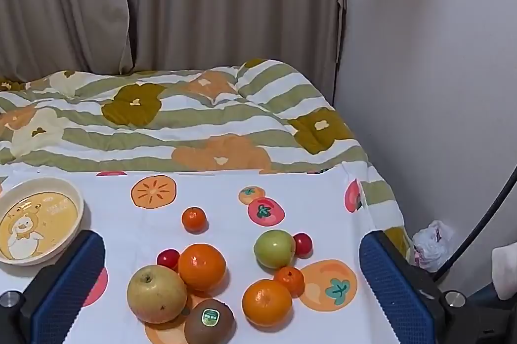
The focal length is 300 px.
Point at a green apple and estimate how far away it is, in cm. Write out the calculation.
Location: (274, 249)
Endpoints: (255, 242), (293, 255)
Size in the image = √((293 - 255)² + (255 - 242)²) = 40 px
Actual size ≈ 5.2 cm
Distance from the camera = focal length × actual size / size in the image = 300 × 5.2 / 40 = 39.0 cm
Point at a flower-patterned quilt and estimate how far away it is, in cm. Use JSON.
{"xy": [257, 116], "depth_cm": 100.2}
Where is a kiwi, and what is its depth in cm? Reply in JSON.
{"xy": [210, 321], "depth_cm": 29.1}
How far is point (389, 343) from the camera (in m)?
0.273
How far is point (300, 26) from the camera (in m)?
1.398
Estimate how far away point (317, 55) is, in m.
1.478
